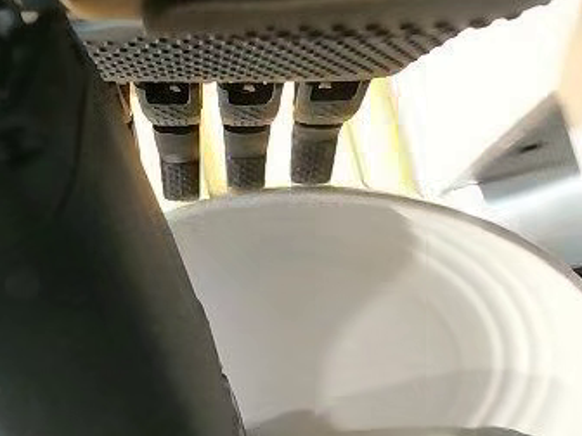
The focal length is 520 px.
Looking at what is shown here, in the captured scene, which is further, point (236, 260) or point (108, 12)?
point (236, 260)

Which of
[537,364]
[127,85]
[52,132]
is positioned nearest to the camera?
[52,132]

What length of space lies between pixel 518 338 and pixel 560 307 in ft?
0.05

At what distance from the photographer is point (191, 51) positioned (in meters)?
0.08

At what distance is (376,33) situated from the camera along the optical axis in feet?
0.23

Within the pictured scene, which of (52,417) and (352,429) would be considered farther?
(352,429)

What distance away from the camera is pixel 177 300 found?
0.07 metres

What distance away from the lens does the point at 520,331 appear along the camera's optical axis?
0.16 meters

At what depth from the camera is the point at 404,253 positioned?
147mm

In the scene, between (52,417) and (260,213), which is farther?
(260,213)

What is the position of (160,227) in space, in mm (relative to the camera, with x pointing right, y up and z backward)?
(-17, -1, -65)

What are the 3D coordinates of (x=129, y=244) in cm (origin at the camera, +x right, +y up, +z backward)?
(-1.9, -0.3, -5.8)

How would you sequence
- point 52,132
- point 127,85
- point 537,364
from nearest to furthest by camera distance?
point 52,132, point 127,85, point 537,364

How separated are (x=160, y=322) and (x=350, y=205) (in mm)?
81

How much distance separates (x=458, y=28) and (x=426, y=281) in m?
0.09

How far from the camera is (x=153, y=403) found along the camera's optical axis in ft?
0.21

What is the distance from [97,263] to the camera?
0.178 feet

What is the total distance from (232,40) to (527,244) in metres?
0.10

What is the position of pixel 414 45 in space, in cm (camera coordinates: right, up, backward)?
(1.6, 2.2, -7.7)

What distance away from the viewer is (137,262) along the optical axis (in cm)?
5.9

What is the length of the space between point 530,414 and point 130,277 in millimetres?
168

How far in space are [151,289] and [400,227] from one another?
9.2 centimetres

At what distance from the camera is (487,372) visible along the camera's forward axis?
0.564 ft
